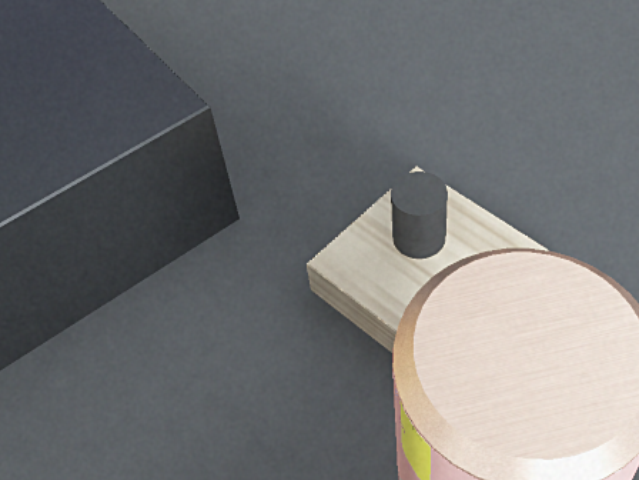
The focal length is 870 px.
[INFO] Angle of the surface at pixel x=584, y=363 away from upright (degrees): 90
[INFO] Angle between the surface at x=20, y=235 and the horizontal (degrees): 90
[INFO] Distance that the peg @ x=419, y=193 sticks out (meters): 0.026
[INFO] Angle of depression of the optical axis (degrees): 53
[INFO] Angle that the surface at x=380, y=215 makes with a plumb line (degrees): 90
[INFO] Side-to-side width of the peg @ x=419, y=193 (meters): 0.020
